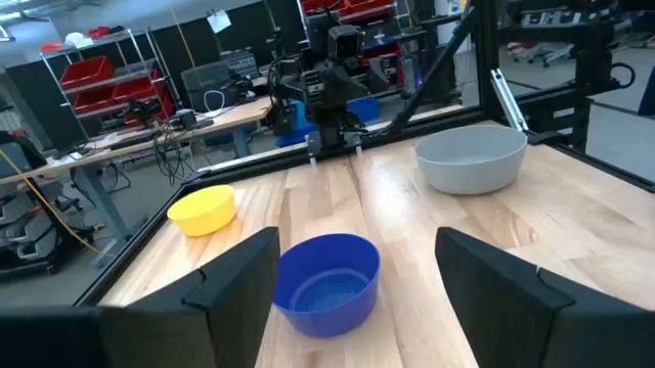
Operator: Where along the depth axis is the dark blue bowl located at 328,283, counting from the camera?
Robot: ~377 millimetres
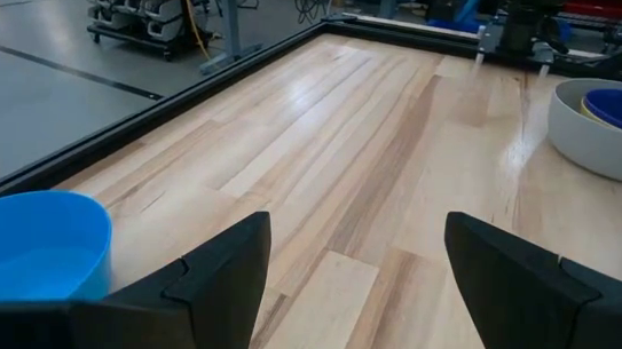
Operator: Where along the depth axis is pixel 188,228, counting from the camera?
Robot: ~301 millimetres
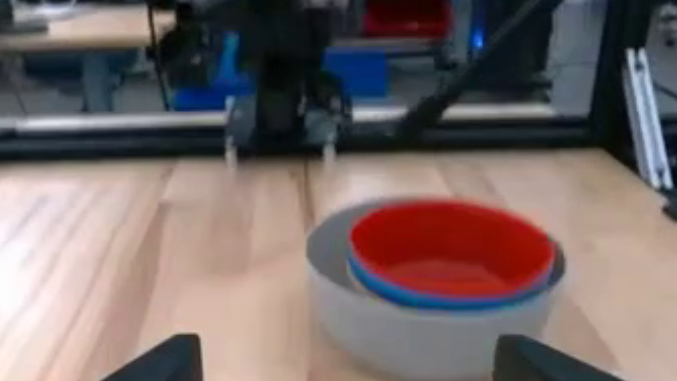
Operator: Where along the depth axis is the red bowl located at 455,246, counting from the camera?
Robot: ~444 millimetres
